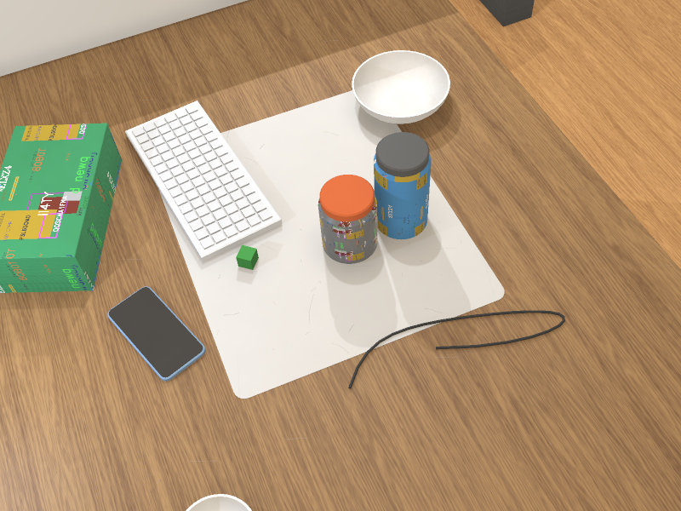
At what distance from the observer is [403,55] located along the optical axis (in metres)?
1.338

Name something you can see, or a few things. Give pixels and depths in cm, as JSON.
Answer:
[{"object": "block", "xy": [247, 257], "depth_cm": 112.7}, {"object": "jar", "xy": [348, 219], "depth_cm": 105.5}]

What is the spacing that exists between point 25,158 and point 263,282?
402 millimetres

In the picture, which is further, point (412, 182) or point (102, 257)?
point (102, 257)

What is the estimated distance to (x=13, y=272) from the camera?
1.099 metres

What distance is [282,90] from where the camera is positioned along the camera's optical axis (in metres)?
1.359

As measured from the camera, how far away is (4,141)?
1.320 meters

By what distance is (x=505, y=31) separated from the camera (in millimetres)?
2522

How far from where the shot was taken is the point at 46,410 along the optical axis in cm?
102.8

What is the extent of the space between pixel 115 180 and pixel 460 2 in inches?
67.54

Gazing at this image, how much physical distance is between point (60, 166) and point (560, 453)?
2.606ft

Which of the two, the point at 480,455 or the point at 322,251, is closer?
the point at 480,455

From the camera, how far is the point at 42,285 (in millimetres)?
1124

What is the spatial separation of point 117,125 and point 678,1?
200.7 centimetres

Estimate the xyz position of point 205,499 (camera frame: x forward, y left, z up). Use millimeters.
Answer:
(927, 157, -283)

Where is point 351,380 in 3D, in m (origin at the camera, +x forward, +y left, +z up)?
(1.028, -0.015, -0.160)

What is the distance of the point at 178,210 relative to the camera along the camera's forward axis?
1.195m

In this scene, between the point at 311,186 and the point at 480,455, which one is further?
the point at 311,186
